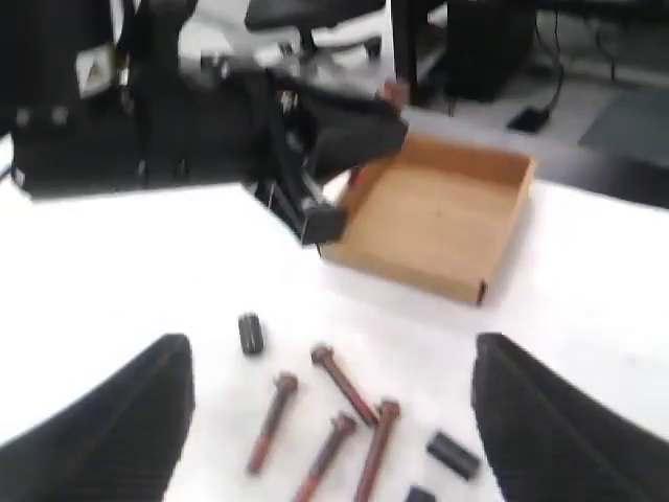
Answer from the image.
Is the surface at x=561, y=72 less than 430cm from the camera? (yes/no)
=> Yes.
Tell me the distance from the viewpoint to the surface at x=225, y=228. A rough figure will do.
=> Close to 52cm.
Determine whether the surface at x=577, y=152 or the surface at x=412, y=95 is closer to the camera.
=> Looks like the surface at x=577, y=152.
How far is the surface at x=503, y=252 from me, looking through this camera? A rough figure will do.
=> Somewhere near 41cm.
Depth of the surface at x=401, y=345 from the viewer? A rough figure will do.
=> The surface at x=401, y=345 sits about 40cm away.
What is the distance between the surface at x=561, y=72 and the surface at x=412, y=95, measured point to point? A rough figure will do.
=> I get 56cm.
